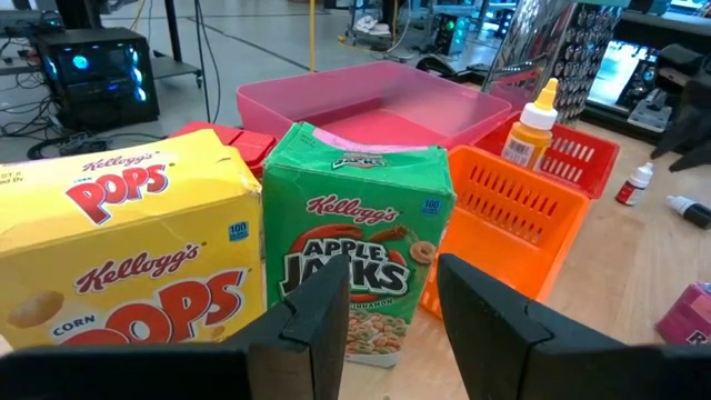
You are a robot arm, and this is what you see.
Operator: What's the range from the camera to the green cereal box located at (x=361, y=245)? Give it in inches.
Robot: I'd say 5.8 in.
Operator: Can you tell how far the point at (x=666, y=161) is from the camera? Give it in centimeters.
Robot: Estimated at 50.9 cm.
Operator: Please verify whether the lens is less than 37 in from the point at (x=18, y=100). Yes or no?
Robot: No
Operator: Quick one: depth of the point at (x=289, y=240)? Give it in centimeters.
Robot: Around 14.7 cm.
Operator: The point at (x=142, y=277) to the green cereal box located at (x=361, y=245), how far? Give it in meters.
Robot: I get 0.078 m.
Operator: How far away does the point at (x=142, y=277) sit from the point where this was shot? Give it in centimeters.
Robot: The camera is 11.4 cm from the point at (x=142, y=277).
